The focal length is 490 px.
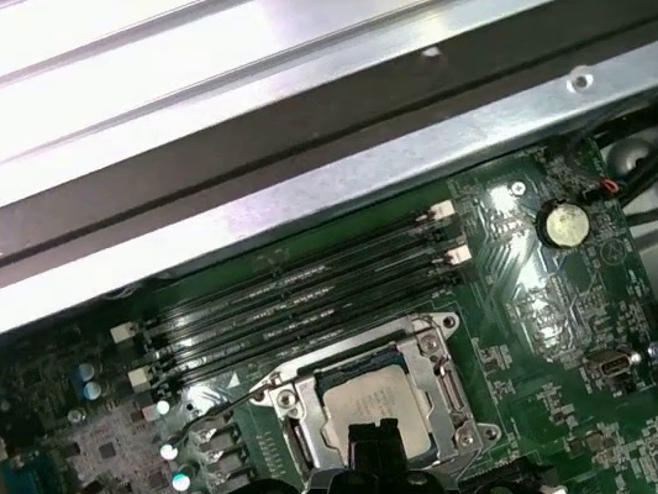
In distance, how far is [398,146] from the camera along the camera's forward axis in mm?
77

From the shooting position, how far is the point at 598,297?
0.224 meters

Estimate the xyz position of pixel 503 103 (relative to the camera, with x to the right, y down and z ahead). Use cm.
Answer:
(2.8, -2.3, 7.7)

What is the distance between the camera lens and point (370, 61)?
0.258 metres

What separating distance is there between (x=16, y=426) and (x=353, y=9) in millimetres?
253

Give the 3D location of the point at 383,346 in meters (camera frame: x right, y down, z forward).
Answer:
(0.025, 0.045, 0.220)

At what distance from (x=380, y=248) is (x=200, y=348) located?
0.094 meters

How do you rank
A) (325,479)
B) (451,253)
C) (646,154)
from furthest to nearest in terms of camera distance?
(646,154)
(451,253)
(325,479)

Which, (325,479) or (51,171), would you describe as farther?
(51,171)

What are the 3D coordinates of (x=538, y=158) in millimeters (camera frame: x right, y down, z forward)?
(98, -41, 226)

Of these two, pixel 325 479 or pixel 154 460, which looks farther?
pixel 154 460

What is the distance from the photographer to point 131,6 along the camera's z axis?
25.3 cm

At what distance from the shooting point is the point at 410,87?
0.251 feet

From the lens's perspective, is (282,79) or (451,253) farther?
(282,79)

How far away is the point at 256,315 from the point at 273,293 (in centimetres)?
1.3

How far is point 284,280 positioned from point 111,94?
0.134m

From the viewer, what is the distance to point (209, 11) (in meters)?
0.253

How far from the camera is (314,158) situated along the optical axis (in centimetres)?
7.7

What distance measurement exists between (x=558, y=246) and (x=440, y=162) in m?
0.171

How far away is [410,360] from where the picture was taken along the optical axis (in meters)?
0.218

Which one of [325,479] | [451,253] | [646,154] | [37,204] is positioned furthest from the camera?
[646,154]

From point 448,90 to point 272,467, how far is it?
7.86 inches

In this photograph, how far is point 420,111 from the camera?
77 mm
